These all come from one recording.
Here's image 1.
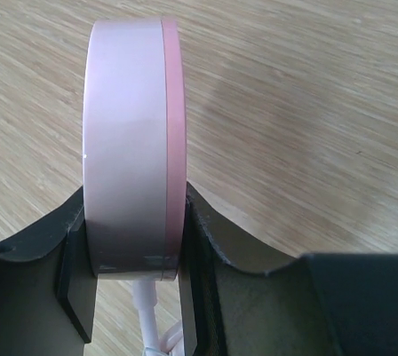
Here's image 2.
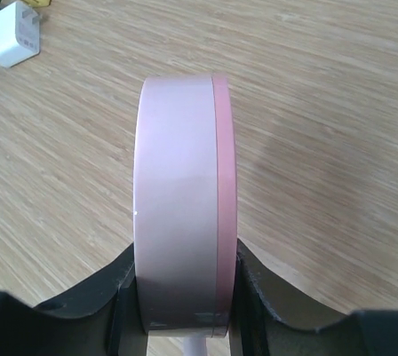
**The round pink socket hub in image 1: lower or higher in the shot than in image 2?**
higher

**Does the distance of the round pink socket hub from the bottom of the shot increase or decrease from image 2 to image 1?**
increase

